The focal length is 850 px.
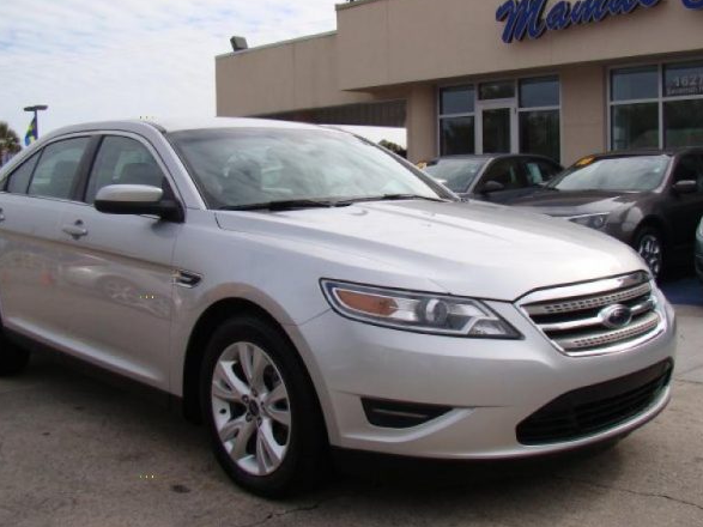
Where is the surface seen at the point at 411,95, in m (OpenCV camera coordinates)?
(1.39, -3.91, 19.55)

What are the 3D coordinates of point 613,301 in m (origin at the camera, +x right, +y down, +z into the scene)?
(1.02, 0.15, 3.28)

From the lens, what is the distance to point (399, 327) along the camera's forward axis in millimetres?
2946

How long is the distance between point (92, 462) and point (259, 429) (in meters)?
0.98

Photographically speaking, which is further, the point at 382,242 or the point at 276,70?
the point at 276,70

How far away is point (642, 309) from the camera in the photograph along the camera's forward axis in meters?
3.45

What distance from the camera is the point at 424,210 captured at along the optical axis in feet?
13.1

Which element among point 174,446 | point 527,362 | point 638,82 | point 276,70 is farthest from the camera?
point 276,70

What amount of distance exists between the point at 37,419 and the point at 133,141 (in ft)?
5.06

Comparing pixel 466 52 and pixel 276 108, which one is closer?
pixel 466 52

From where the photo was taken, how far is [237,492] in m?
3.45

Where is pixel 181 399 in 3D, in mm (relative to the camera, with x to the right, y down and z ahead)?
(-734, 586, 3712)

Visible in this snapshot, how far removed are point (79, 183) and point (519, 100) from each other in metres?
14.1

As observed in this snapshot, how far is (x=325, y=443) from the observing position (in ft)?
10.3

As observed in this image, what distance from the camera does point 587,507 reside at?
3.21 meters

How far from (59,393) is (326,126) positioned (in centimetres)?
223

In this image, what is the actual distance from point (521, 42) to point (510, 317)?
47.1 feet

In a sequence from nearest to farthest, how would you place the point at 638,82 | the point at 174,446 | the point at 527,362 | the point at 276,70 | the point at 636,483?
the point at 527,362 < the point at 636,483 < the point at 174,446 < the point at 638,82 < the point at 276,70

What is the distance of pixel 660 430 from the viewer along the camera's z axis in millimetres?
4086

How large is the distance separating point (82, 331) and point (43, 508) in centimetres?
119

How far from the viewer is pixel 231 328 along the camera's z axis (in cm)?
338

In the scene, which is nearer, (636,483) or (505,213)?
(636,483)

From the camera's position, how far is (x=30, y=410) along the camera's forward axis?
4723 millimetres
